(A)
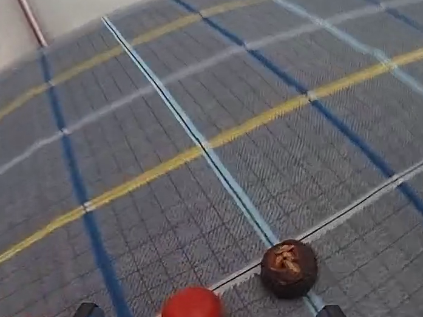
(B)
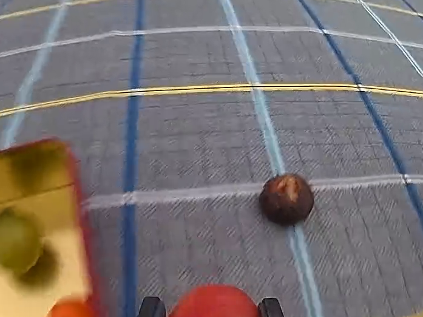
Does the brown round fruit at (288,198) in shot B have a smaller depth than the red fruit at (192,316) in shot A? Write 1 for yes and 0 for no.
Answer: 0
